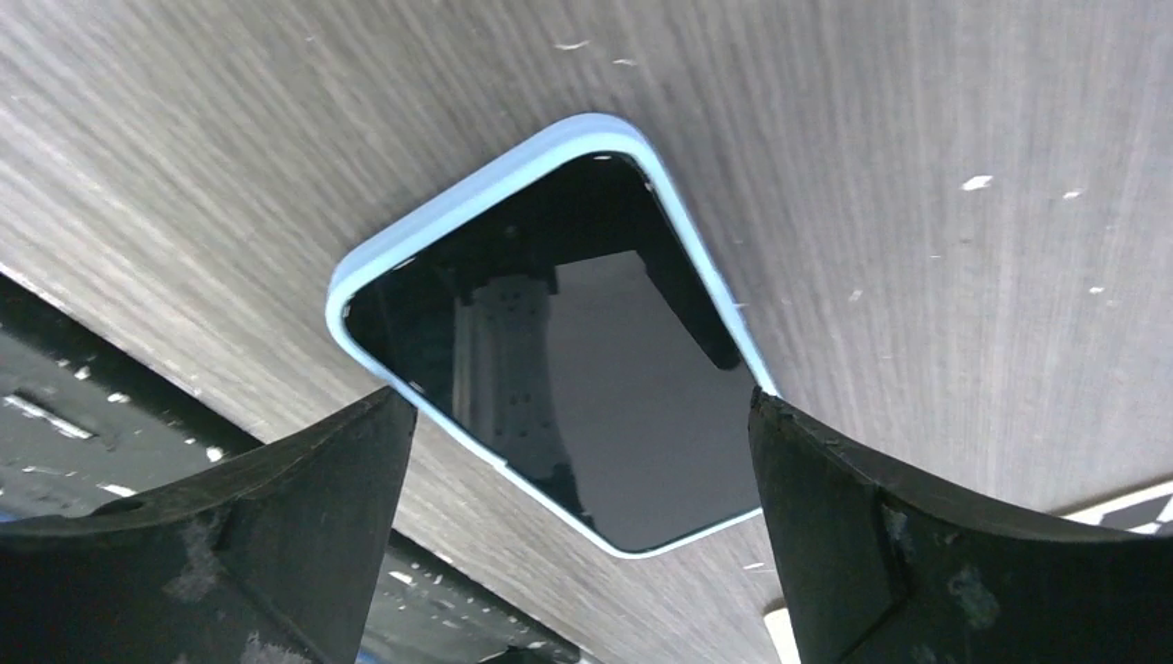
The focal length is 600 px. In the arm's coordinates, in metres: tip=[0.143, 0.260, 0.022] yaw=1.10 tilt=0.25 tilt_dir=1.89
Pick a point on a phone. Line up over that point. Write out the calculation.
Phone: at (536, 305)
Going straight down, the gripper lands at: (574, 389)
Error right in the picture ≈ -0.009 m
Error up in the picture ≈ 0.028 m
Picture right, in the arm's axes = (cos(yaw), sin(yaw)) = (cos(1.10), sin(1.10)) = (0.454, 0.891)
Picture up, in the arm's axes = (-sin(yaw), cos(yaw)) = (-0.891, 0.454)
Move = error right · picture right + error up · picture up = -0.009 · (0.454, 0.891) + 0.028 · (-0.891, 0.454) = (-0.029, 0.005) m
Goal = tip + move = (0.143, 0.260) + (-0.029, 0.005) = (0.114, 0.265) m
Length of the move = √((-0.029)² + 0.005²) = 0.029 m
Lined up already (within 0.02 m)? 0.029 ≥ 0.02, so no
